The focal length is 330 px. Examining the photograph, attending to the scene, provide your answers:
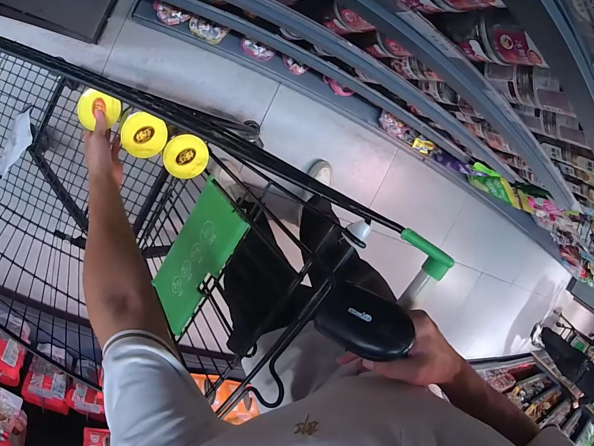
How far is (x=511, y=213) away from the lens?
5.976ft

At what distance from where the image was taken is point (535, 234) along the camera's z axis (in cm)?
208.4

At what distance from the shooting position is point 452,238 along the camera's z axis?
1.772 meters

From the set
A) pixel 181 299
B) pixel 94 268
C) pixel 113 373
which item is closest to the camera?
pixel 113 373

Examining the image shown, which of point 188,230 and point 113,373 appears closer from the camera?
point 113,373

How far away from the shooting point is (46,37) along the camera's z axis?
0.727m

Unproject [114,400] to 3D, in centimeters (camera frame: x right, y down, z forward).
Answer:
(-15.4, 15.8, 22.4)

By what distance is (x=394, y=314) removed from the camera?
30.5 centimetres

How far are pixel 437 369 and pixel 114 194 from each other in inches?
19.56

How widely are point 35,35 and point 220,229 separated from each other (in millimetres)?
1003

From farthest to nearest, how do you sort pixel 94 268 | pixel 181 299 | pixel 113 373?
pixel 181 299
pixel 94 268
pixel 113 373

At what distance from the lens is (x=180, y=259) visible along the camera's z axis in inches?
23.38

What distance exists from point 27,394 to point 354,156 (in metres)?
1.657

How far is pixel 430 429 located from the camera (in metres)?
0.225

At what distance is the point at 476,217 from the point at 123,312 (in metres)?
1.909

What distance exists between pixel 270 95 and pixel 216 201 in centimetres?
68.6

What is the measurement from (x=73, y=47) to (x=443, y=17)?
1069 mm

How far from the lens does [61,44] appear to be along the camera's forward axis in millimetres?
750

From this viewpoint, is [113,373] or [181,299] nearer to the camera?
[113,373]

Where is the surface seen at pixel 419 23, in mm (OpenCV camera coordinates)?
(151, -232, 320)

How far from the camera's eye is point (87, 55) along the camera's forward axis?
2.668 feet

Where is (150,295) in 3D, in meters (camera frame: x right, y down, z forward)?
(-0.167, 0.086, 0.345)
